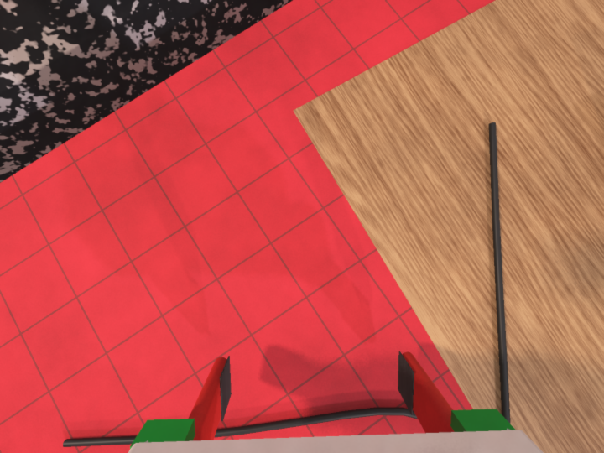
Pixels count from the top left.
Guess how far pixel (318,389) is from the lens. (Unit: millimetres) Approximately 185 mm.
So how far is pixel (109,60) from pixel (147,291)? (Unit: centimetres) Roughly 24.8 cm.
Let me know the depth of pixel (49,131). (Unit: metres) I'd say 0.324 m.
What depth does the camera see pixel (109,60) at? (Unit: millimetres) Maybe 296 mm.
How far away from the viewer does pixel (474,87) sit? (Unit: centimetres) 21.0 cm, roughly.
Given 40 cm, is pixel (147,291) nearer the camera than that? yep
